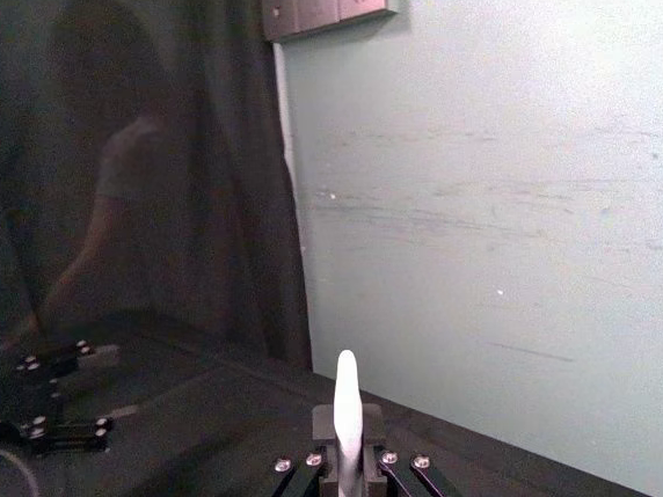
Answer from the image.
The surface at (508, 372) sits 740 millimeters from the camera.
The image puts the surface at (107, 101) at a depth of 727 millimeters.
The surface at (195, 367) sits 613 millimeters from the camera.
